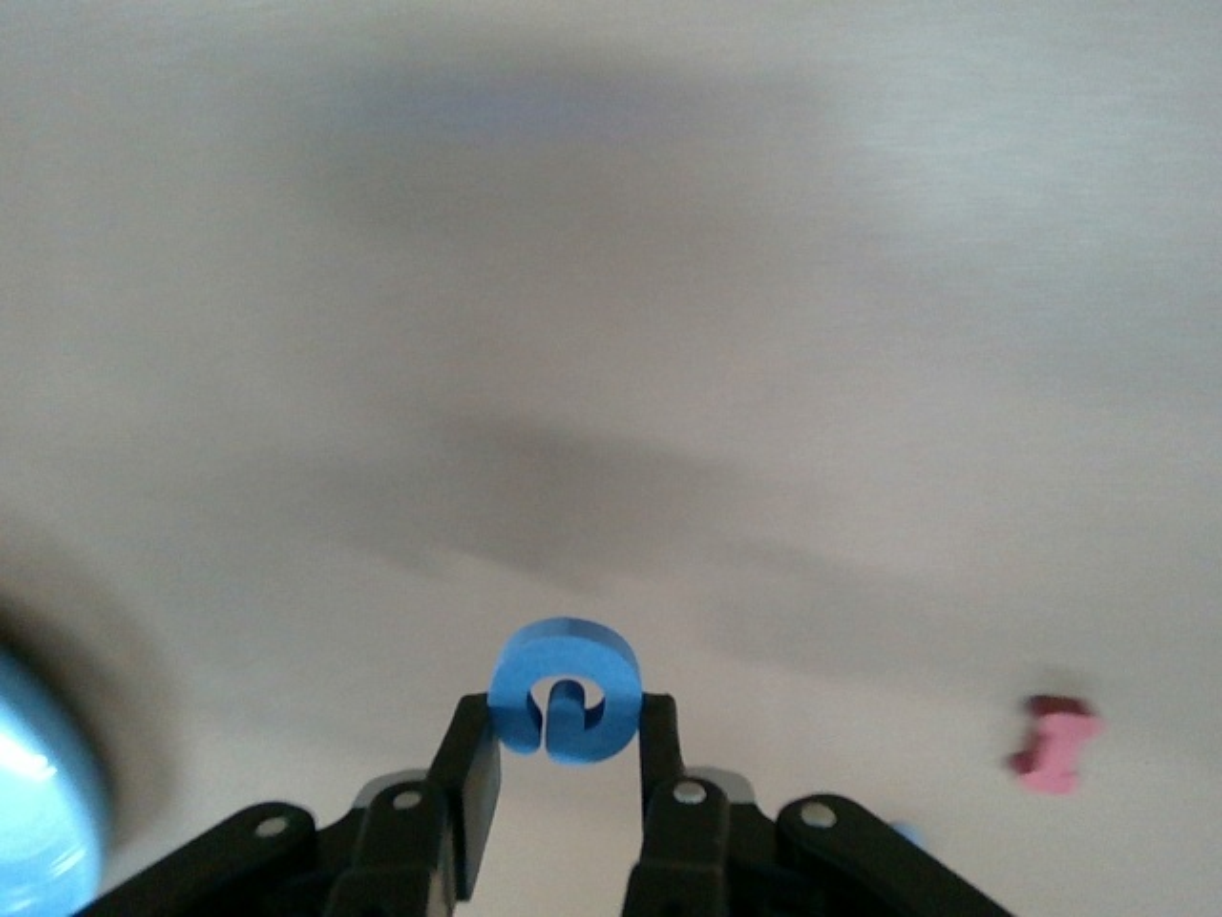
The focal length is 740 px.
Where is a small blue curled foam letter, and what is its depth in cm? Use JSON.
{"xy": [562, 694], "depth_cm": 14.6}
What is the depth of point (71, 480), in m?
0.234
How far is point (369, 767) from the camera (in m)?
0.267
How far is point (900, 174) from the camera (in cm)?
16.7
